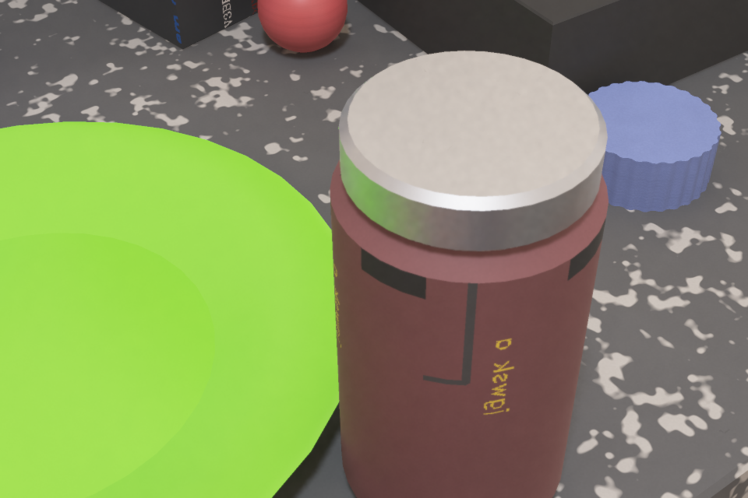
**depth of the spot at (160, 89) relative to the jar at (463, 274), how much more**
9.5 in.

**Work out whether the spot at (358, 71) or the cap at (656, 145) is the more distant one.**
The spot at (358, 71).

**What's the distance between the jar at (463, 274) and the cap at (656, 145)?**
7.7 in.

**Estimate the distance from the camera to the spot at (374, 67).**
19.3 in.

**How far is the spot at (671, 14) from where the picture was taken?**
17.7 in.

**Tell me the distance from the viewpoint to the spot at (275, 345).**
13.8 in.

